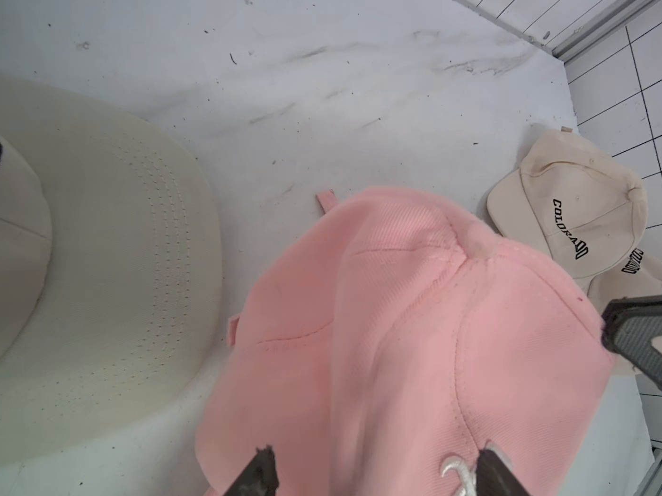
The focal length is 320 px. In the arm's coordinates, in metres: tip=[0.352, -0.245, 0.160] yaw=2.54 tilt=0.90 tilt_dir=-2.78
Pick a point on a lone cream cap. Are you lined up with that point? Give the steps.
Lone cream cap: pixel (76, 244)
Spot straight below the gripper: (246, 408)
Gap right in the picture: about -0.092 m
Gap up in the picture: about 0.080 m
Picture right, in the arm's axes = (cos(yaw), sin(yaw)) = (cos(2.54), sin(2.54)) = (-0.824, 0.566)
Picture up, in the arm's axes = (-sin(yaw), cos(yaw)) = (-0.566, -0.824)
Move = gap right * picture right + gap up * picture up = -0.092 * (-0.824, 0.566) + 0.080 * (-0.566, -0.824) = (0.031, -0.118) m
Target = tip + move = (0.352, -0.245) + (0.031, -0.118) = (0.383, -0.363) m
Length of the move = sqrt(0.031^2 + (-0.118)^2) = 0.122 m
Lined up (within 0.02 m)? 0.122 >= 0.02, so no
